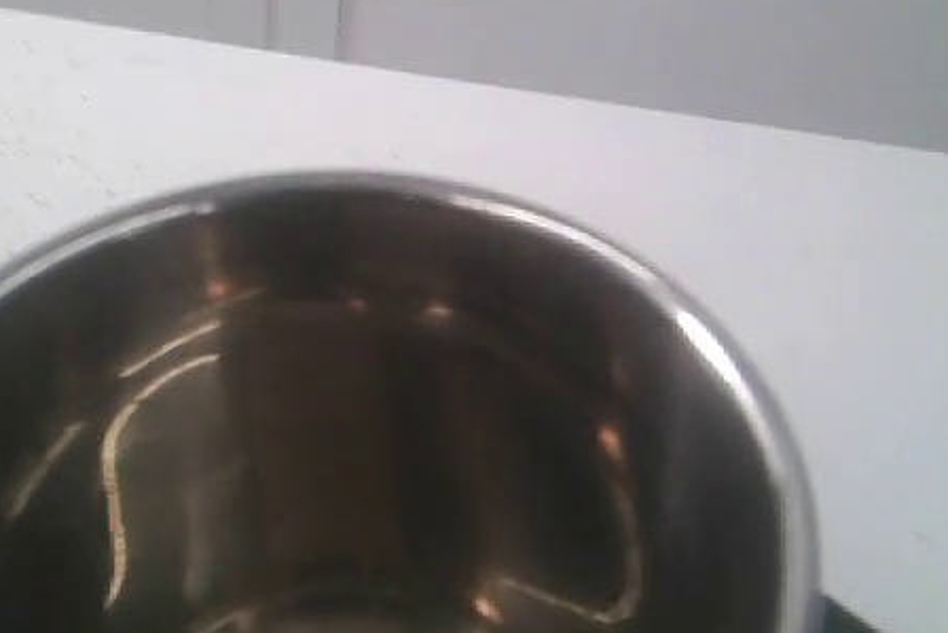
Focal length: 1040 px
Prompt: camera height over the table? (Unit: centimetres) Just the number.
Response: 19.6

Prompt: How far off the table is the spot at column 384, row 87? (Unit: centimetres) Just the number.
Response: 0.0

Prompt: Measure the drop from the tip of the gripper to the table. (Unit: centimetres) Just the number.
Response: 10.0

